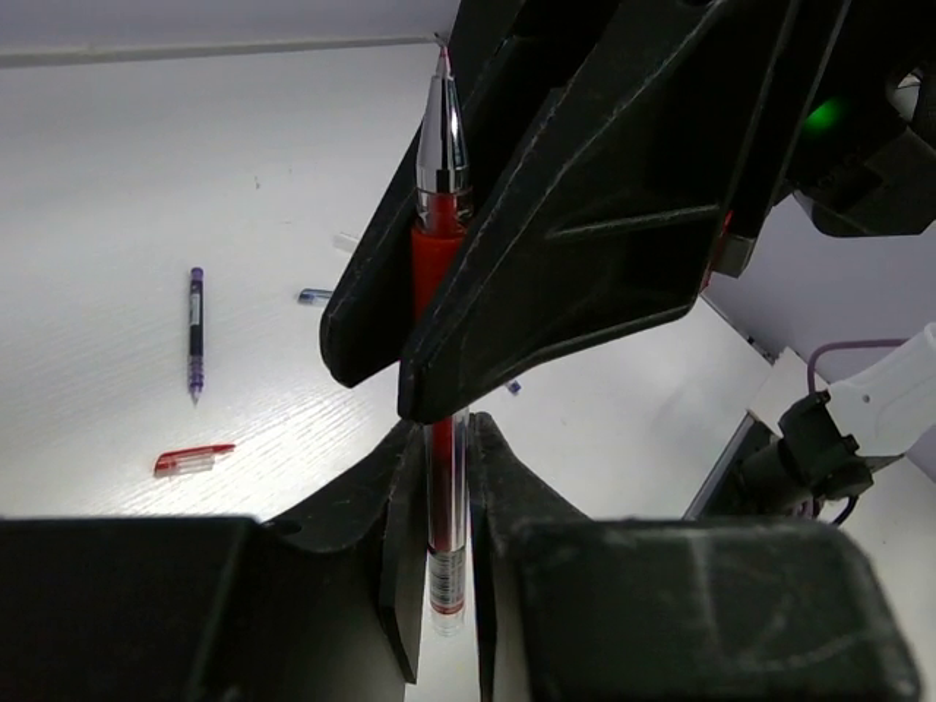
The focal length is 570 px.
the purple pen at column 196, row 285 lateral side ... left
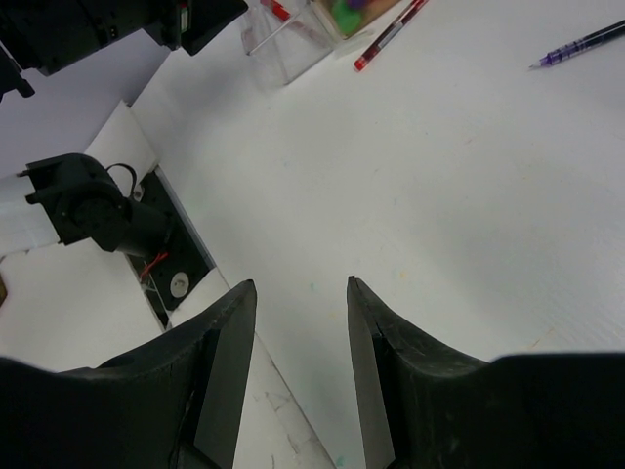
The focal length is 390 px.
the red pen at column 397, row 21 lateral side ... right
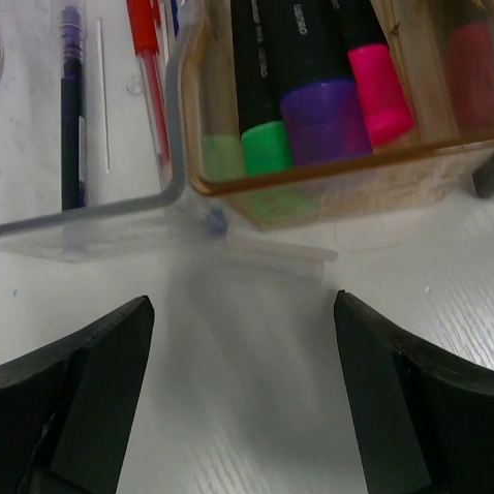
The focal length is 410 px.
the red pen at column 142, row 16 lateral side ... left
